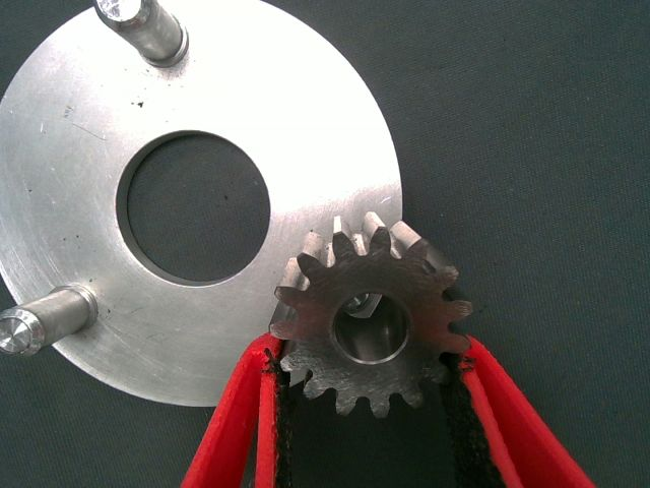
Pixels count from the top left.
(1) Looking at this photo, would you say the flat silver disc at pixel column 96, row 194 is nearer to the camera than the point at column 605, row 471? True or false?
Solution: true
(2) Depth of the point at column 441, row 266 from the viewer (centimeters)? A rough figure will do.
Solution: 8 centimeters.
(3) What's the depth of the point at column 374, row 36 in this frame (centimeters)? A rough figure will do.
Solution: That's 13 centimeters.
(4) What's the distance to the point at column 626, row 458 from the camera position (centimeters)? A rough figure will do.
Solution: Depth: 15 centimeters.
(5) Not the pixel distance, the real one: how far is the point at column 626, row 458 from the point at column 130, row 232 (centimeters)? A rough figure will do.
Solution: It's about 20 centimeters.
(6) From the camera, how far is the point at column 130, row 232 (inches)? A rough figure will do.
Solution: About 5 inches from the camera.
